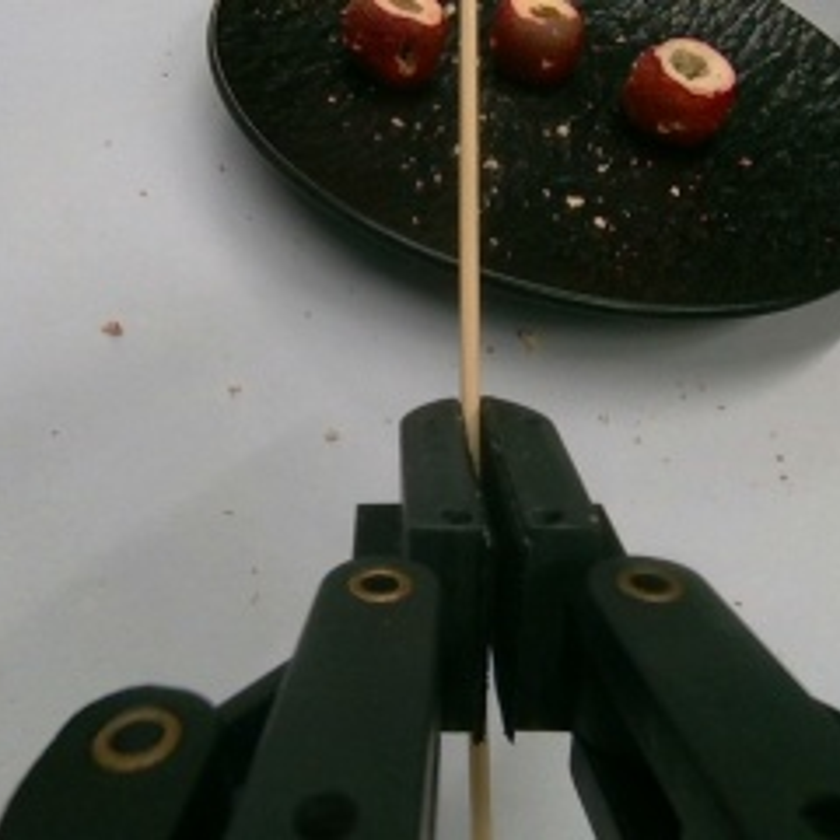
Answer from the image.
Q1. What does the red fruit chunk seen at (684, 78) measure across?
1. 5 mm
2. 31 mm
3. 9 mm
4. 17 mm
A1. 2.

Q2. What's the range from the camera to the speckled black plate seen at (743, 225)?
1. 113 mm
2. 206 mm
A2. 2.

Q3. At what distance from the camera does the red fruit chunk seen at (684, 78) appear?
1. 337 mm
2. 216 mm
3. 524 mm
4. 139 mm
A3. 2.

